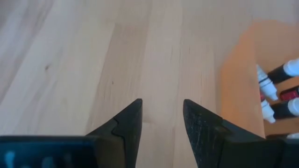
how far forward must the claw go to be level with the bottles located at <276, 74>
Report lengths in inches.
Something like 3.2 in.
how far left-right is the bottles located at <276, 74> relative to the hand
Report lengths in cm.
Maybe 14.5 cm right.
